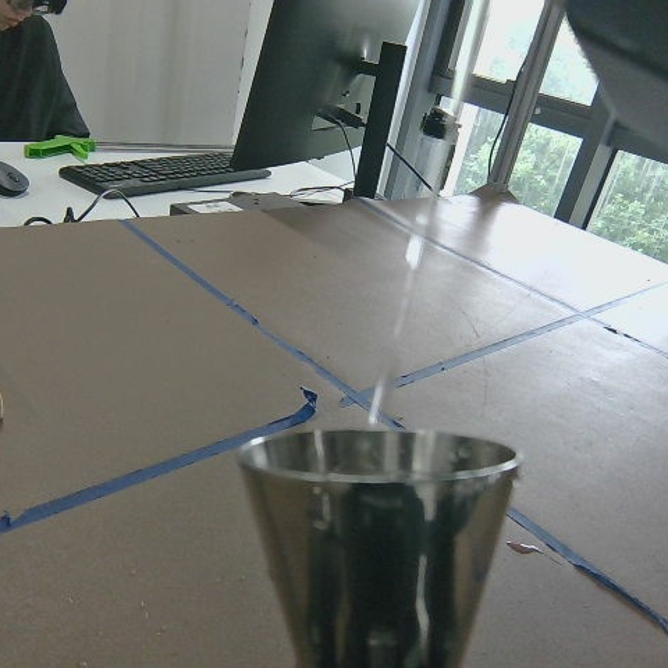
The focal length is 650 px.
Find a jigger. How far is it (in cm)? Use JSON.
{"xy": [373, 585], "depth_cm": 18.5}
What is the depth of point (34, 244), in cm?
64.7
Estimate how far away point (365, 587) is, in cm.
18.6
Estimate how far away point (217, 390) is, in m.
0.485
